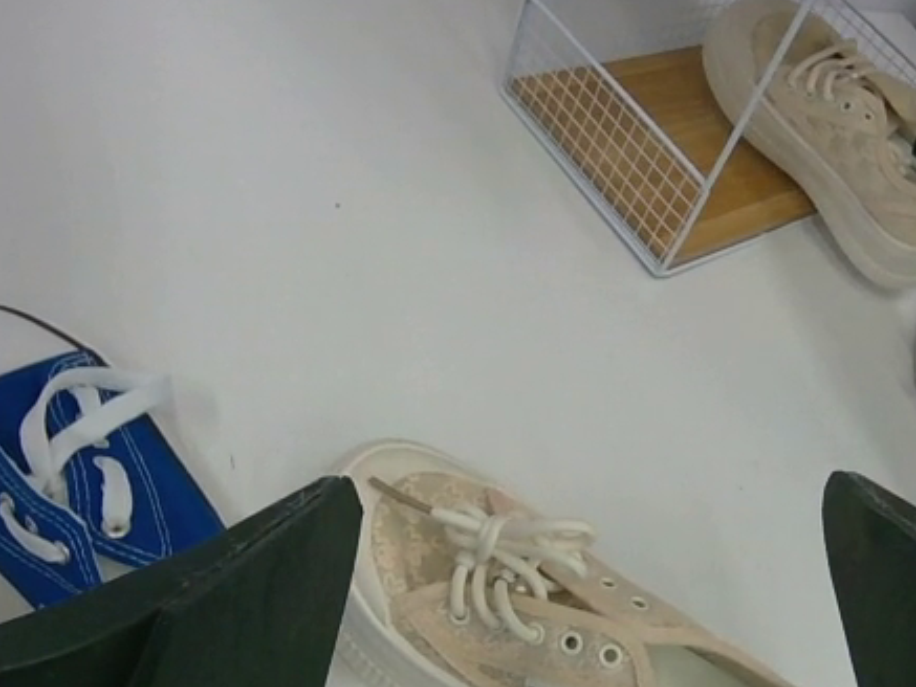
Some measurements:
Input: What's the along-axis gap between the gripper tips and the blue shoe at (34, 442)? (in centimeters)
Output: That'd be 9.8 centimeters.
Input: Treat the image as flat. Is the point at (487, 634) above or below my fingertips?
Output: In the image, the point at (487, 634) is below the fingertips.
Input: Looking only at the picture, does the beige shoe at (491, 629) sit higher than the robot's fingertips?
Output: No.
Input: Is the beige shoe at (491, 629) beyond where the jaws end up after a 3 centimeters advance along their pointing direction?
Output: yes
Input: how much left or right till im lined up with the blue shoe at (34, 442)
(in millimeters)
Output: Something like 209 millimeters left.
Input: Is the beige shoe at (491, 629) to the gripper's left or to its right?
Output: left
